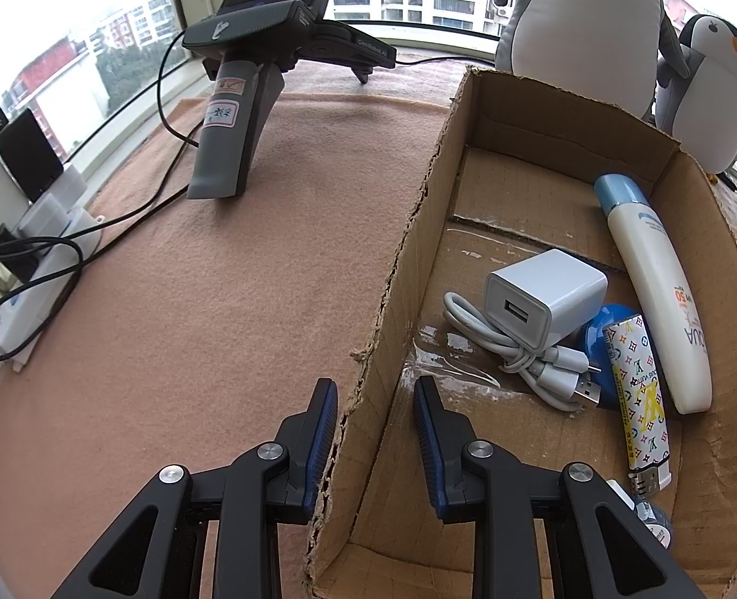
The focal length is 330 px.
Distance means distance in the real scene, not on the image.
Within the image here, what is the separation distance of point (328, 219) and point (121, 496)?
0.189 m

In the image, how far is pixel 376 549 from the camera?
0.323ft

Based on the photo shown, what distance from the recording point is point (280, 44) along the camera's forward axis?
6.36 inches

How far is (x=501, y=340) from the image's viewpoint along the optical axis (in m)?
0.120

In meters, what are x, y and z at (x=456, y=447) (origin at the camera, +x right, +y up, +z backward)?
(0.023, -0.039, -0.080)

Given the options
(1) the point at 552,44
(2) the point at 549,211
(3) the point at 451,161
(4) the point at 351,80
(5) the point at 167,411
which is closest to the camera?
(5) the point at 167,411

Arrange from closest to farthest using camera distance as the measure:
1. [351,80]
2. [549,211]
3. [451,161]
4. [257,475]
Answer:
[257,475] < [451,161] < [549,211] < [351,80]

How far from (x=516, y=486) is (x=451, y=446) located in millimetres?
23

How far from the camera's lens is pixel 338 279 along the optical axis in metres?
0.164

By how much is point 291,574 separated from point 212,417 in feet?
0.251

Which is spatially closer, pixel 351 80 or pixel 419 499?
pixel 419 499

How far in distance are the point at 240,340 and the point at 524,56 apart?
327 millimetres

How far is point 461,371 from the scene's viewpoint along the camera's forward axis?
13.3 cm

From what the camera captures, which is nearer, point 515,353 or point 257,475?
point 257,475

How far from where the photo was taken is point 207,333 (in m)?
0.151

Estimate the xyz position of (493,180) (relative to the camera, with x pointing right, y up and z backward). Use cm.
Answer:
(7.7, 7.4, -18.8)

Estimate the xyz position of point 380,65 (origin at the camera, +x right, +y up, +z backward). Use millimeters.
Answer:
(9, 192, -225)

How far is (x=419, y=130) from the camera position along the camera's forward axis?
228 millimetres

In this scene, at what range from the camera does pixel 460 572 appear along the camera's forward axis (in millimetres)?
91

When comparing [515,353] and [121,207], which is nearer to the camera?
[515,353]

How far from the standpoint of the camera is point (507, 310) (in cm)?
11.7

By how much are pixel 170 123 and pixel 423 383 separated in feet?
1.130

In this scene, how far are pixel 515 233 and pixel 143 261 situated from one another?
0.733 feet
